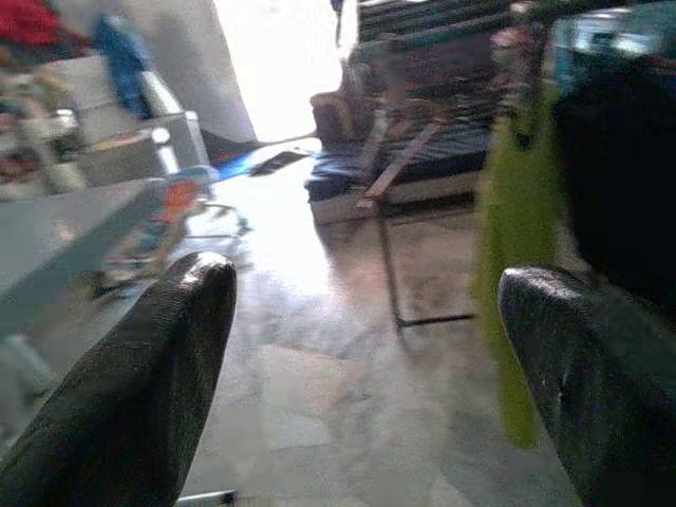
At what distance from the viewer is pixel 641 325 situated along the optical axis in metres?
0.07

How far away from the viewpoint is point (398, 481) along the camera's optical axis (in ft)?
2.95

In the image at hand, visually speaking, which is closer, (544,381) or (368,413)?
(544,381)

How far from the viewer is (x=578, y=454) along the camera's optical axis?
71 mm

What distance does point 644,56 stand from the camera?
0.65 meters

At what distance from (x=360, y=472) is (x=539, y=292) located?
3.176ft

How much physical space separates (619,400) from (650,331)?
0.01m

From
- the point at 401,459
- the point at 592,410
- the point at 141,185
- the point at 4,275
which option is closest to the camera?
the point at 592,410

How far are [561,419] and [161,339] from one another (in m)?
0.07

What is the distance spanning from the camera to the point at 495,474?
87.1 centimetres

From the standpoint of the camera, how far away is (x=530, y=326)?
0.286ft

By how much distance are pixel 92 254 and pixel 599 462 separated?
2.010 feet

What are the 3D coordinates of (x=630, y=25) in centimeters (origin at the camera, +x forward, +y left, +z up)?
(109.1, -73.3, 57.9)

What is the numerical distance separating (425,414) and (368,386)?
17.3 cm

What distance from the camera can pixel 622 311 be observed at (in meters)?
0.07

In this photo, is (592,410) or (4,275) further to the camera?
(4,275)

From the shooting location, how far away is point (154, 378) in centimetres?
6.0

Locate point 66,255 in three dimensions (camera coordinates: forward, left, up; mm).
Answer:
(518, 335, -3)

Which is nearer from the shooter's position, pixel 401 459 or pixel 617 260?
pixel 617 260

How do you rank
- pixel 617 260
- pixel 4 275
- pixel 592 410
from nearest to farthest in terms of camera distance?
1. pixel 592 410
2. pixel 4 275
3. pixel 617 260

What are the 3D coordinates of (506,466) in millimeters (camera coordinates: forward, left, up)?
(881, -338, -440)

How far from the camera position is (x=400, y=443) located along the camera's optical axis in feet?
3.18
